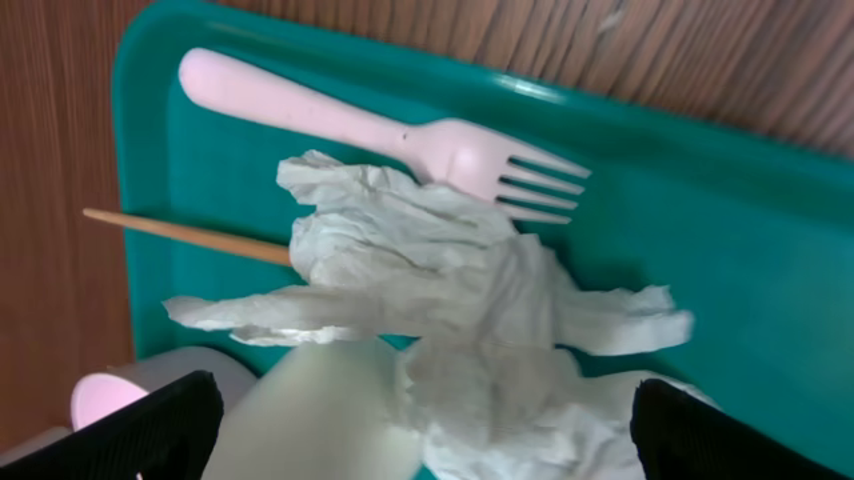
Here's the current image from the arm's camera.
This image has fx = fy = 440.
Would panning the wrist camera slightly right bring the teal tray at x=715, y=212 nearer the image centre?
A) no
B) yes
B)
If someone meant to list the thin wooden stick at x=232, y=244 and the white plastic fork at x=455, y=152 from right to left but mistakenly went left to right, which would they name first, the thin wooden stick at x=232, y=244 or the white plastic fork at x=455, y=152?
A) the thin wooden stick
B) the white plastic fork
A)
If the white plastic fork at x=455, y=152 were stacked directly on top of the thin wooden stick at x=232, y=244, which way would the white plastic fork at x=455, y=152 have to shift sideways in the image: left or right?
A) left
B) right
A)
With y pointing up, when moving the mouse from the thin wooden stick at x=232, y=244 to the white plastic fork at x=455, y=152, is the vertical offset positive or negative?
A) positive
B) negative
A)
